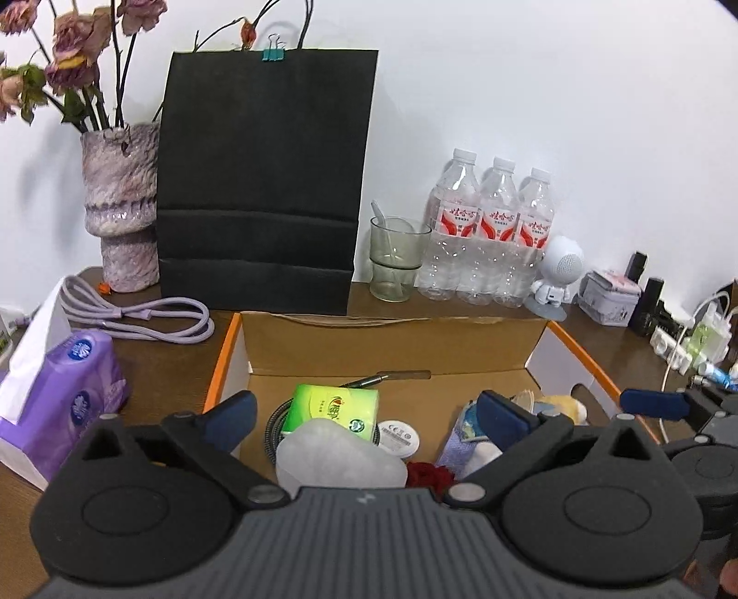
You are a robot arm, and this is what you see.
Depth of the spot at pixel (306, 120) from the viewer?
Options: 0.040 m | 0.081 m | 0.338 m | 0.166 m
0.338 m
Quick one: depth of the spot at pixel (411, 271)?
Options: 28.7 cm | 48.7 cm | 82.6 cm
48.7 cm
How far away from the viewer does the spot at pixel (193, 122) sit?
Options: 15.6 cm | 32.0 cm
32.0 cm
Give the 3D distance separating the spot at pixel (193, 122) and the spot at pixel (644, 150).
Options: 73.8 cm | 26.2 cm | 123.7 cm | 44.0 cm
73.8 cm
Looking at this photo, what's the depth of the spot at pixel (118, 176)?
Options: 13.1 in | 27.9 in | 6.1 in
13.1 in
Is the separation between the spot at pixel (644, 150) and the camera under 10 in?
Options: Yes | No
No
